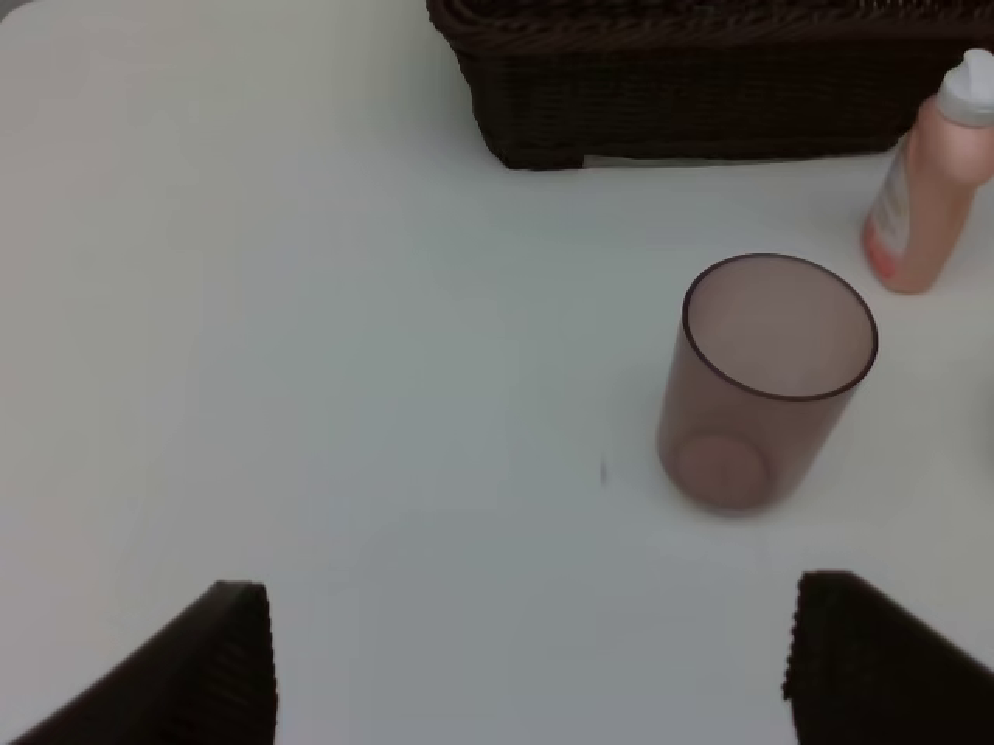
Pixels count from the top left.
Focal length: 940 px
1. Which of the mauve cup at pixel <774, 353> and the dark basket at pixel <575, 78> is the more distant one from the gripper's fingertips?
The dark basket.
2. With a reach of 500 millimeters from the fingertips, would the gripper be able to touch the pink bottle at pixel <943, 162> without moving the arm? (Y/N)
Y.
